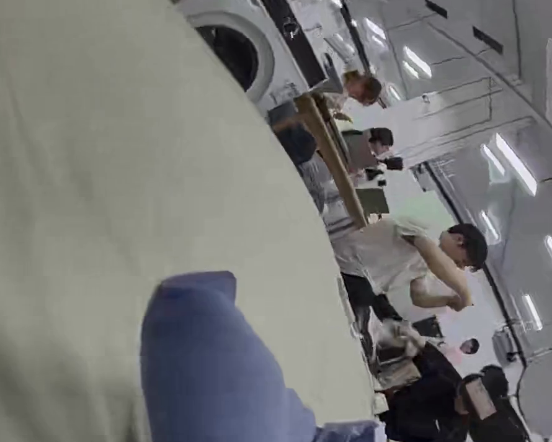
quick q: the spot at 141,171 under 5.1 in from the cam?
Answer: no
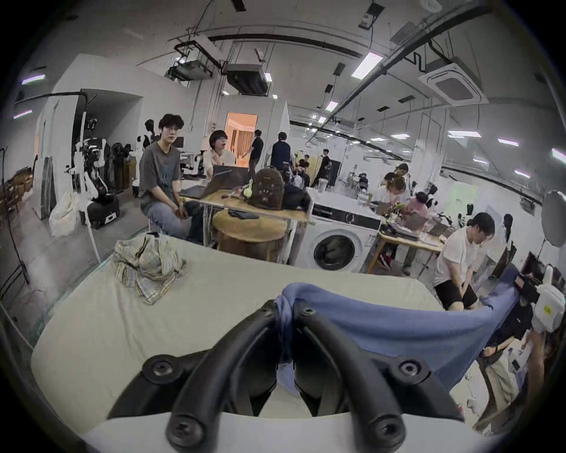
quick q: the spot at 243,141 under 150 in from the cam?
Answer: no
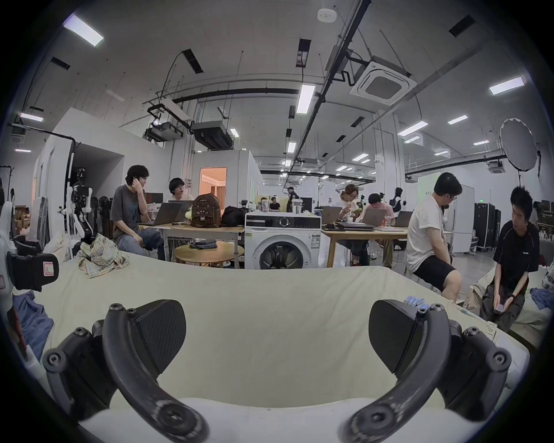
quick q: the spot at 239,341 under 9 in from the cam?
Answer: no
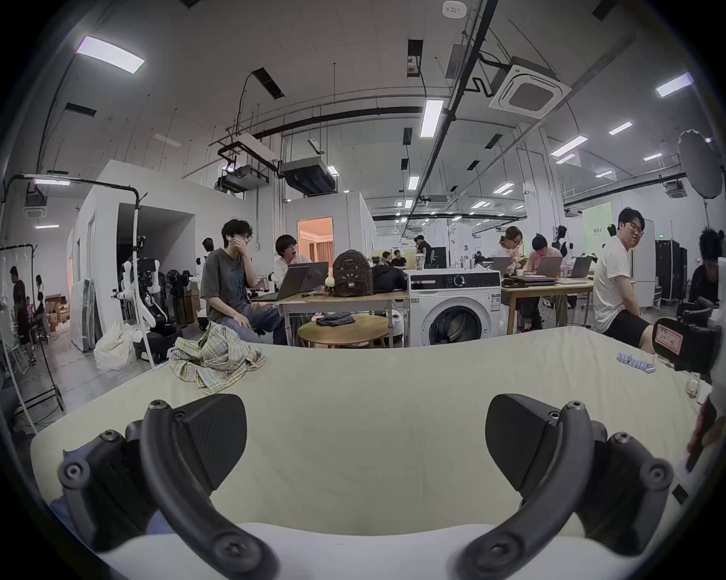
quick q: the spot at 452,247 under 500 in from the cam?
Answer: yes
